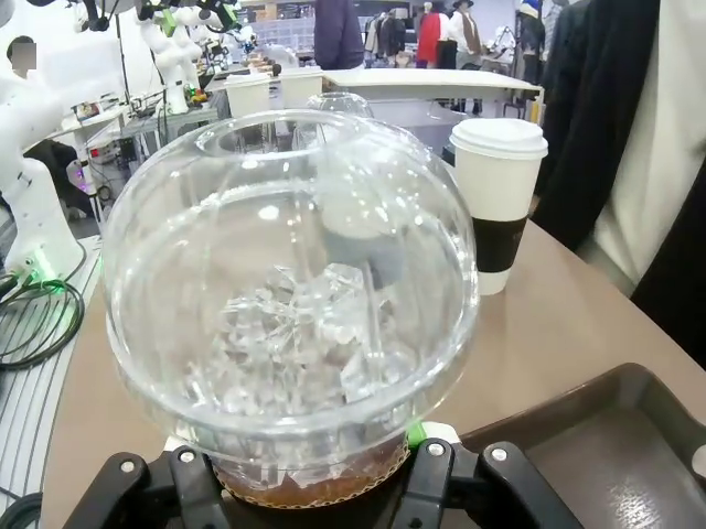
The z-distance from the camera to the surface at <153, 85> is 2.207 meters.
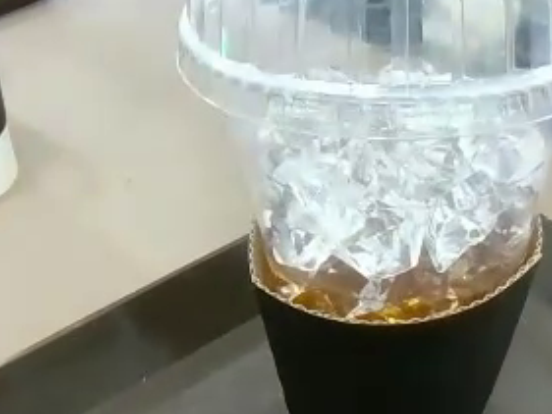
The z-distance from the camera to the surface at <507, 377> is 0.247 meters.
